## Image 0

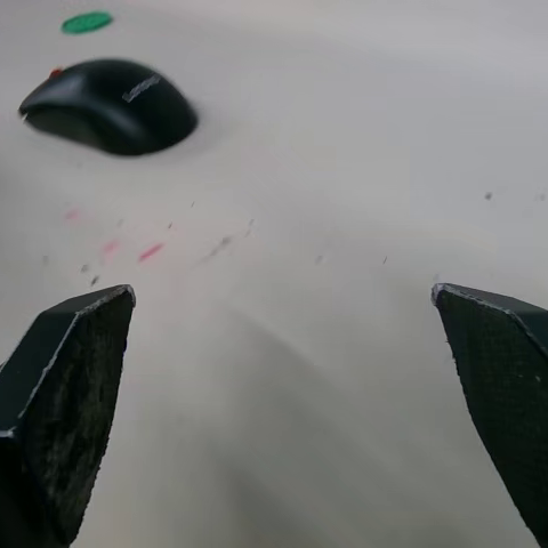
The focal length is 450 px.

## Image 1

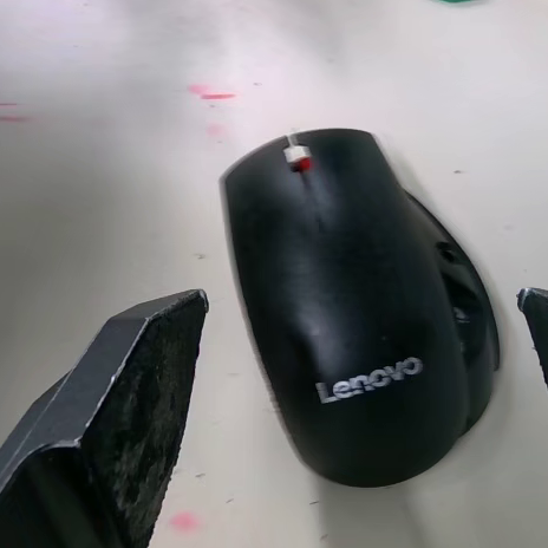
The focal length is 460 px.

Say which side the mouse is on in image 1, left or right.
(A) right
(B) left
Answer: A
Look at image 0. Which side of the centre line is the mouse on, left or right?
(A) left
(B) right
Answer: A
